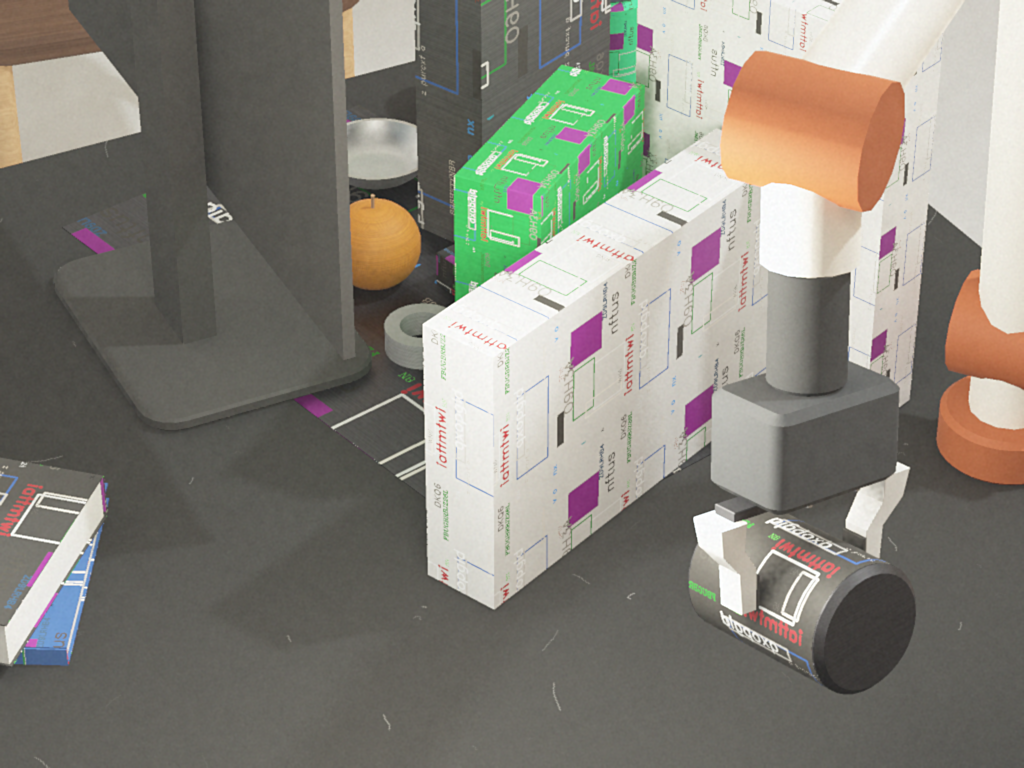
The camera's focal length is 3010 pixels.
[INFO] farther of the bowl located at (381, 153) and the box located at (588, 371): bowl
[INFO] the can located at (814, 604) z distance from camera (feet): 5
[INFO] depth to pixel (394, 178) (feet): 7
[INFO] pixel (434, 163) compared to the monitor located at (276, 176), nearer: monitor located at (276, 176)
